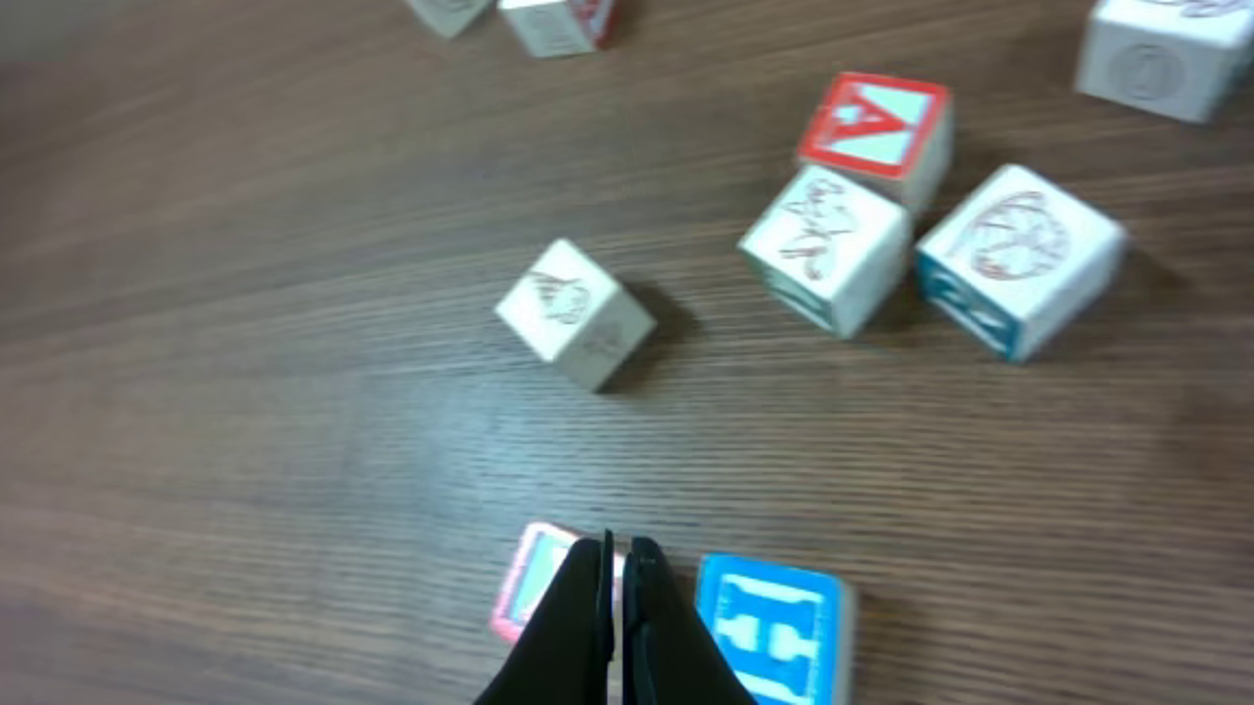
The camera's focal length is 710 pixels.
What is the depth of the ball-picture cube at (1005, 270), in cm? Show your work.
Actual span ≈ 3.8 cm
Edges: (954, 318), (1079, 203)
Span in pixels = √((1079 − 954)² + (318 − 203)²) = 170 px
Distance from the camera = focal length × actual span / span in pixels = 710 × 3.8 / 170 = 15.9 cm
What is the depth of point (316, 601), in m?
0.237
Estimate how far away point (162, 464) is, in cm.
29.8
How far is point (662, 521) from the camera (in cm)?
20.0
